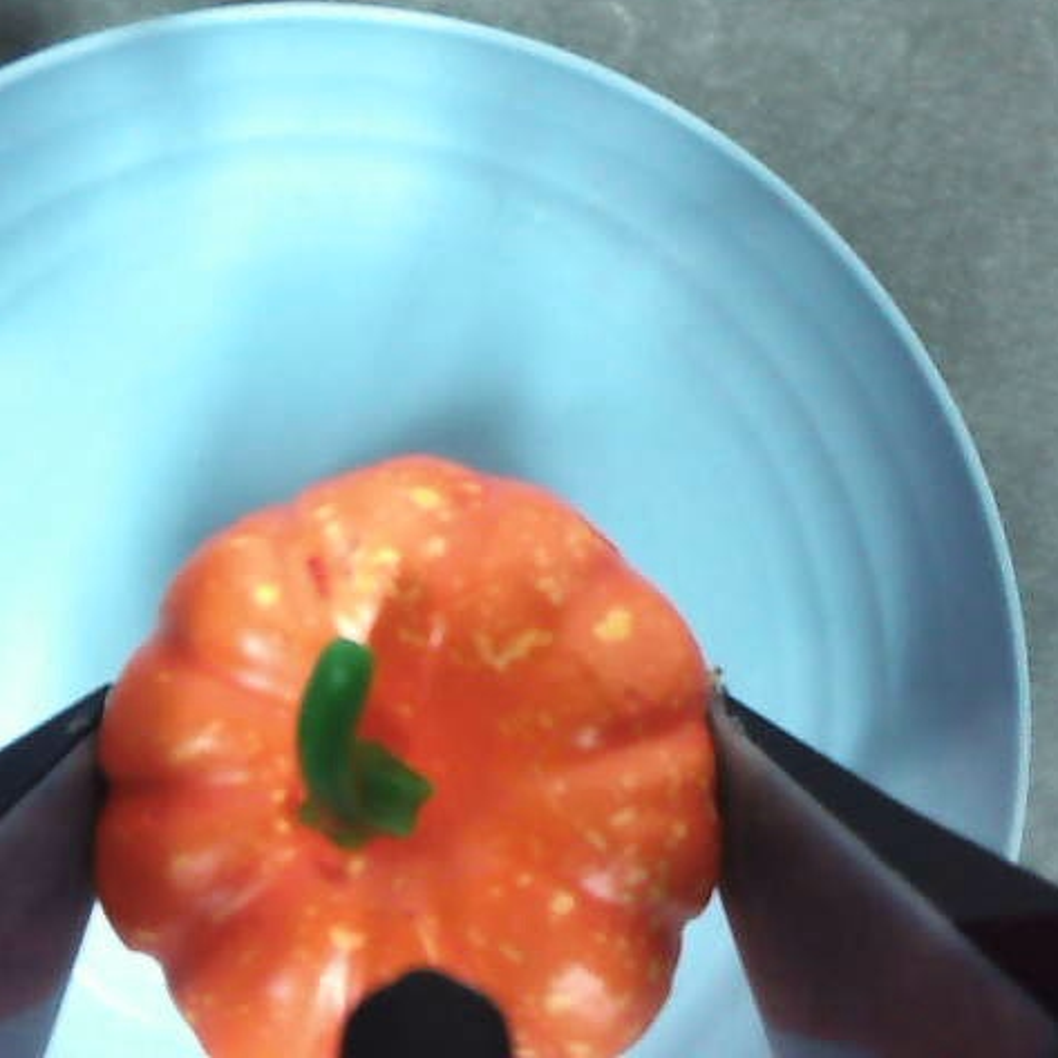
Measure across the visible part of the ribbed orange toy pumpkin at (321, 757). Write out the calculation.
Real size ≈ 6.8 cm
Edge pixels: (101, 757), (712, 757)
Size in pixels = 712 - 101 = 611 px
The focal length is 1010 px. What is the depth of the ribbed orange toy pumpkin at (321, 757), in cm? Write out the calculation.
Distance = focal length × real size / size in pixels = 1010 × 6.8 / 611 = 11.2 cm
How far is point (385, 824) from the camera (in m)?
0.10
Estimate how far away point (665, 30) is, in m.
0.18
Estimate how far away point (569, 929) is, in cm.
9.9
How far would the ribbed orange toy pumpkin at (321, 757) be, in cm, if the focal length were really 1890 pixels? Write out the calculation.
Distance = focal length × real size / size in pixels = 1890 × 6.8 / 611 = 21.0 cm
